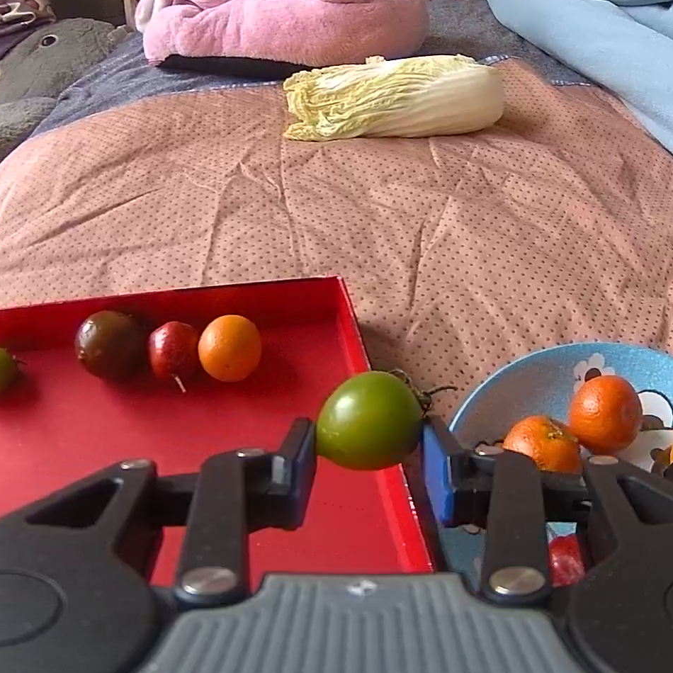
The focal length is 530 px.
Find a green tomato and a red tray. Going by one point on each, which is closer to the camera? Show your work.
Green tomato: at (368, 421), depth ≈ 14.1 cm
Red tray: at (3, 446), depth ≈ 22.5 cm
Depths: 14.1 < 22.5
Answer: green tomato
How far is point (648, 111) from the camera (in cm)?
49.6
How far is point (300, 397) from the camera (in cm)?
26.9
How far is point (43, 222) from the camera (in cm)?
36.3
